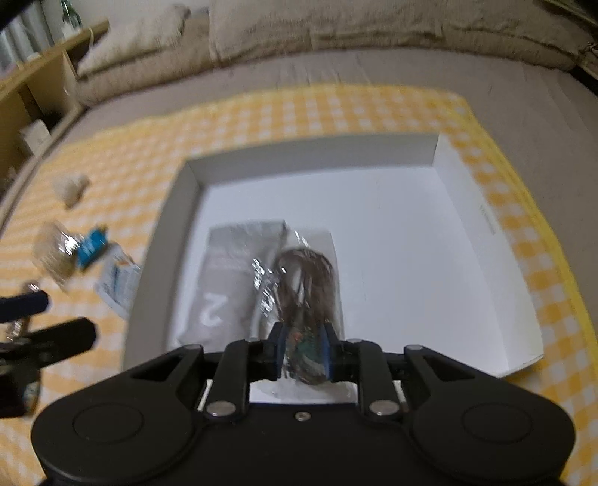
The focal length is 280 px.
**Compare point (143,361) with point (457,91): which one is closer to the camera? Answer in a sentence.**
Point (143,361) sits closer.

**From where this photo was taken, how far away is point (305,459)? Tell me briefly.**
4.2 cm or so.

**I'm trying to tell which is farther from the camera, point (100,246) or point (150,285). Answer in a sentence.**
Point (100,246) is the more distant one.

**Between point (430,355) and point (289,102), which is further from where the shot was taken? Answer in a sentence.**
My answer is point (289,102).

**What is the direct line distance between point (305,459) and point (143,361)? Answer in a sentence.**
The distance is about 21.2 cm.

